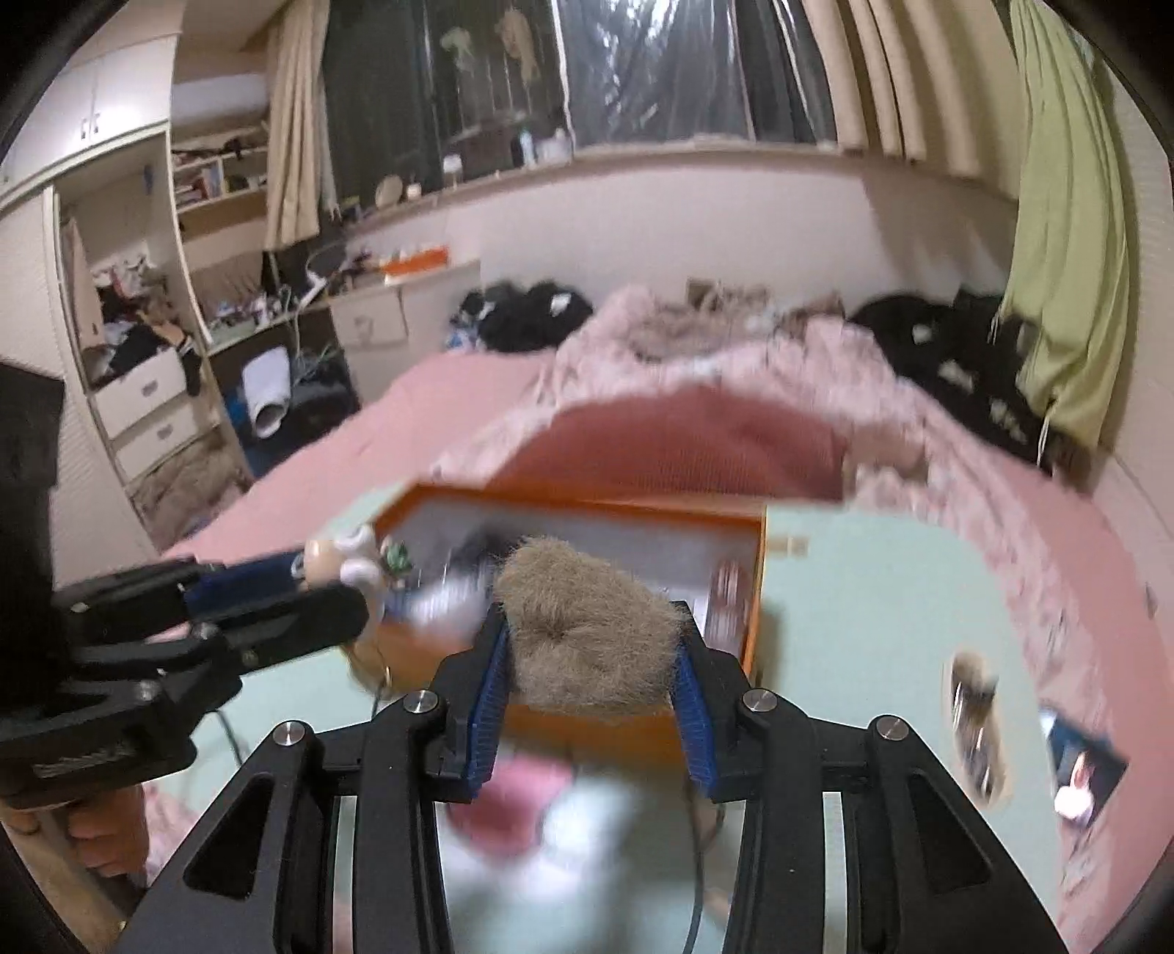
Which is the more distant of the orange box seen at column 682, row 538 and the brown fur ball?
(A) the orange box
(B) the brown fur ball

A

